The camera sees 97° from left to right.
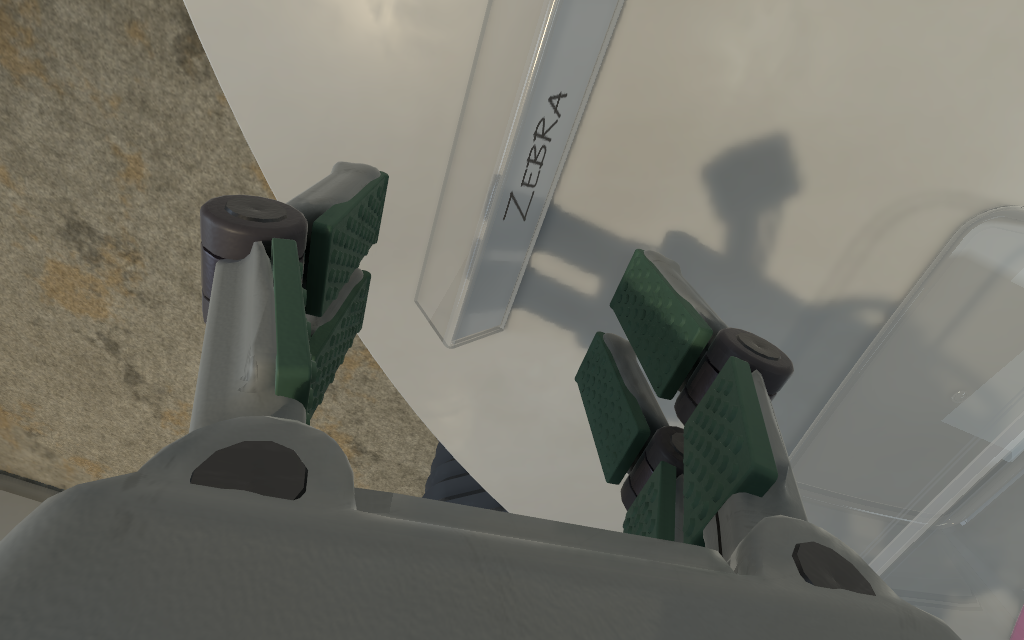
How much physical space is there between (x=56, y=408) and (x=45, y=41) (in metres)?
1.192

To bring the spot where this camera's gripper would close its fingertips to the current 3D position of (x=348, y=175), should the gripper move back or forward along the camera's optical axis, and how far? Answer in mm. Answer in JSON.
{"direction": "back", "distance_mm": 21}

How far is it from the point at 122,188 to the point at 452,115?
4.645 feet

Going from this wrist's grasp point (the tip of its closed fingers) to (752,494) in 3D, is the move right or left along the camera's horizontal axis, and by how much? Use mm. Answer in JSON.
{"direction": "right", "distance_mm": 38}

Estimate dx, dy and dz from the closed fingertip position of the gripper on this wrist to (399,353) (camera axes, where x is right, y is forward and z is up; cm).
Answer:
(-5.8, 12.7, -2.2)

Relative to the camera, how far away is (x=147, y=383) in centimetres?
149.0

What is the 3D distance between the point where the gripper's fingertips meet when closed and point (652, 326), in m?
0.043

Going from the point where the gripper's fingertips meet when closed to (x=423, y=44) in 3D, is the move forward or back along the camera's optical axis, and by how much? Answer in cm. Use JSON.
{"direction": "forward", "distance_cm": 5.5}

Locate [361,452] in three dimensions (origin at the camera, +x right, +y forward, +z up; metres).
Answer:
(-0.516, 1.569, -0.455)

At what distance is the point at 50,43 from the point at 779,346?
1.562m

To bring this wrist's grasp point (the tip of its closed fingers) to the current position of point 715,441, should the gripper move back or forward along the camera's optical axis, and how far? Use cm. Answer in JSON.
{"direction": "back", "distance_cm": 5.2}

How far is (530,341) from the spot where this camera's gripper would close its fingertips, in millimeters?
119

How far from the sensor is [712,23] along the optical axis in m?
0.174

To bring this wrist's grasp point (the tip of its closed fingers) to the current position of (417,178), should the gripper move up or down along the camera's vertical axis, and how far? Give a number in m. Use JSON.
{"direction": "up", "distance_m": 0.062}

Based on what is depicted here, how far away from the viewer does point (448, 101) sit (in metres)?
0.193

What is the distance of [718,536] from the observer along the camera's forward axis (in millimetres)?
62

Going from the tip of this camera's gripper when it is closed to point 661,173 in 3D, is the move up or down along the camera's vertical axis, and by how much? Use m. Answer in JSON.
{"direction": "up", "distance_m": 0.062}

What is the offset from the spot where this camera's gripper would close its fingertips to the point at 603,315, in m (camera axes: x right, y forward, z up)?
(0.052, 0.107, 0.000)

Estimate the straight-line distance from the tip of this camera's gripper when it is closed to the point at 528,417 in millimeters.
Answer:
155

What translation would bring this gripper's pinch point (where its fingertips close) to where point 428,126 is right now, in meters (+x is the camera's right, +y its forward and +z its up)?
(-0.031, 0.070, 0.081)
